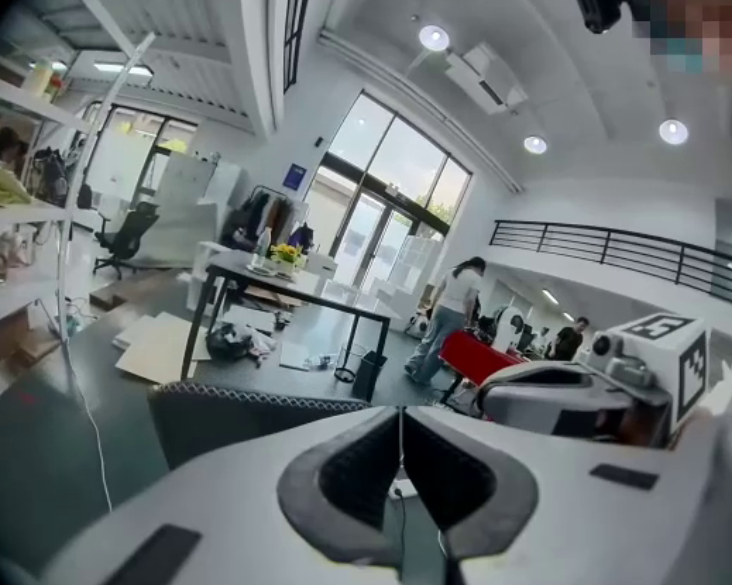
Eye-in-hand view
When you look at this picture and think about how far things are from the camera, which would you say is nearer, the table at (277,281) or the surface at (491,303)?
The table at (277,281).
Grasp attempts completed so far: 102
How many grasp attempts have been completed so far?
102 grasp attempts have been completed so far.
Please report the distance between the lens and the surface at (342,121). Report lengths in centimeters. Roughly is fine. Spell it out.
Three hundred seventy-five centimetres.
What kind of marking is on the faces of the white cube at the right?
It has black-and-white square fiducial marker patterns on its faces.
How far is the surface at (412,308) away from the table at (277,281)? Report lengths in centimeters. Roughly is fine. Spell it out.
Three hundred thirty-six centimetres.
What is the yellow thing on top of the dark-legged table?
A bunch of yellow flowers
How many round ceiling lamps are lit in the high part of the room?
There are three round ceiling lamps.
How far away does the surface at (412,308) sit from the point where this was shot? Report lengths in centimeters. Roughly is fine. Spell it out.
Four hundred fourteen centimetres.
